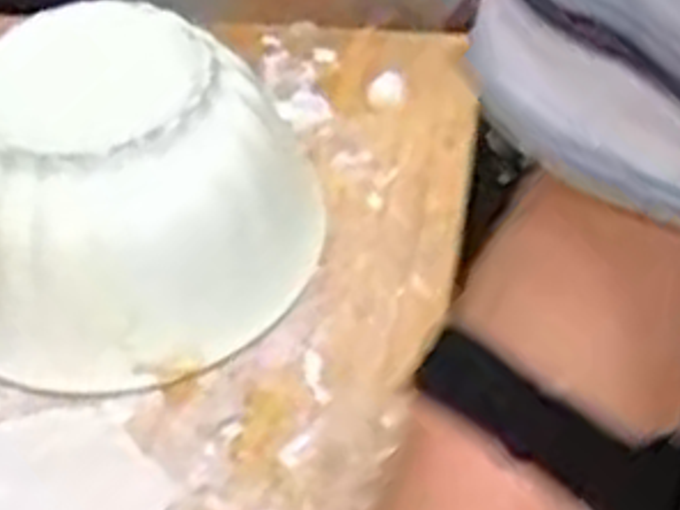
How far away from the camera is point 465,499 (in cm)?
39.4

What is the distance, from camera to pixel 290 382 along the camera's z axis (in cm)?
66.4

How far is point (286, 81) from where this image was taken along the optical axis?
80.8 centimetres

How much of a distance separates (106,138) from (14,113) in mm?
44

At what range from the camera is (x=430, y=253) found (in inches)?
28.37

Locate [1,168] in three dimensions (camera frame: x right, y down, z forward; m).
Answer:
(-0.140, -0.035, 0.642)

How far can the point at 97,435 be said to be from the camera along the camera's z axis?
0.652 meters

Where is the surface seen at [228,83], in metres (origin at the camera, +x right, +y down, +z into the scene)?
(-0.048, -0.073, 0.667)

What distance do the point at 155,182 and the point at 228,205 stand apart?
0.039 m

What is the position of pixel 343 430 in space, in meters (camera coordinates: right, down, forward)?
(0.001, 0.071, 0.641)

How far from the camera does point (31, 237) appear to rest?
618 millimetres

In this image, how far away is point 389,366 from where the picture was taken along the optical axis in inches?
26.23

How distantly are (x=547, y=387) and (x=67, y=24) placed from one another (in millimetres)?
376

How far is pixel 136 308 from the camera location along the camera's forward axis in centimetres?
64.9

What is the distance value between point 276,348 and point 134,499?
95 millimetres

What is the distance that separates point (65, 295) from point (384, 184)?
7.37 inches

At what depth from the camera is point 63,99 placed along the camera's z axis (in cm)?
65.4
